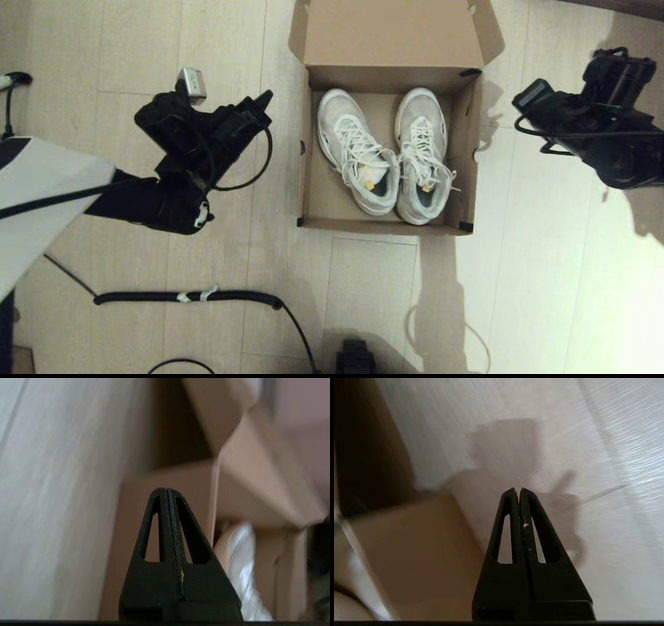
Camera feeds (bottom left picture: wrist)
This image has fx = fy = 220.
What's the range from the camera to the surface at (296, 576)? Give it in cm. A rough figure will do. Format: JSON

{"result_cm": 37}

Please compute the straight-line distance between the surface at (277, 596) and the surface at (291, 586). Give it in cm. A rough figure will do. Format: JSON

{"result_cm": 3}

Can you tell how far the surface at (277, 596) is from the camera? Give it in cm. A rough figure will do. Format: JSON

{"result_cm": 37}

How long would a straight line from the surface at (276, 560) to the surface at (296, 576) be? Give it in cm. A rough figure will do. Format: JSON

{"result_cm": 4}

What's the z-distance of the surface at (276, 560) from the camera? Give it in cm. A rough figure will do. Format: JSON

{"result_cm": 39}

